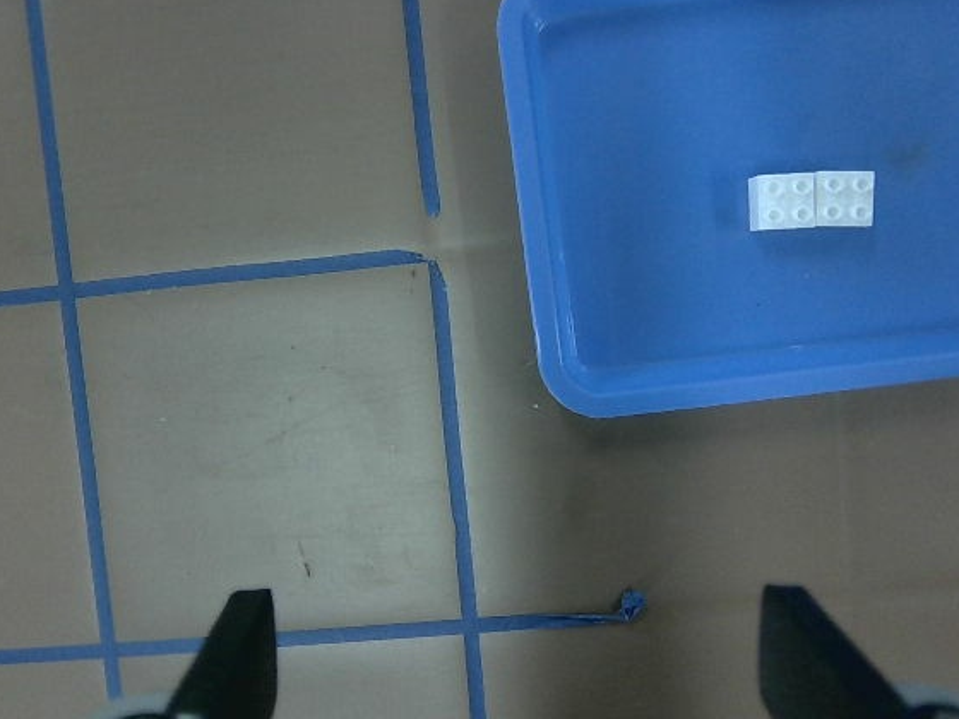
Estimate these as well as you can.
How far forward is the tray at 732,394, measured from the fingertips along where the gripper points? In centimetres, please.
29.8cm
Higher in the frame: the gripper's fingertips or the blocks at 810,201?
the blocks at 810,201
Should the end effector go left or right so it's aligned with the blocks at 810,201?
right
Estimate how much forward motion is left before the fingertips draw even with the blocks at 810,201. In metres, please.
0.311m
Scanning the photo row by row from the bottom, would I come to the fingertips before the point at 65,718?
no
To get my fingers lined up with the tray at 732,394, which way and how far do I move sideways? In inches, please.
right by 5.7in
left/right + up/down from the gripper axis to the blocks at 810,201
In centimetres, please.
right by 19.2cm, then up by 8.9cm
